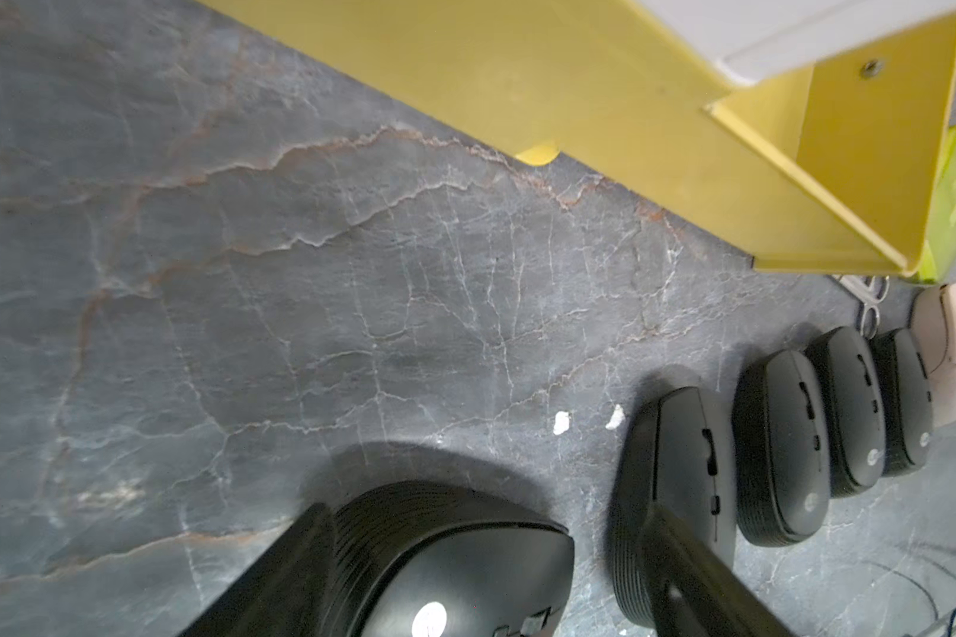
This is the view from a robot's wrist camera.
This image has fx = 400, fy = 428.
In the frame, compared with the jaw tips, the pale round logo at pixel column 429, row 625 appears lower.
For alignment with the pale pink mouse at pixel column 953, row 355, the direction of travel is right.
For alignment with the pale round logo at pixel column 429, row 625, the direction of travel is left.
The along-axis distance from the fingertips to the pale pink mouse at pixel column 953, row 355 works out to 17 cm.
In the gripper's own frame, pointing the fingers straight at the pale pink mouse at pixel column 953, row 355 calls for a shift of 34 cm right and 7 cm down.
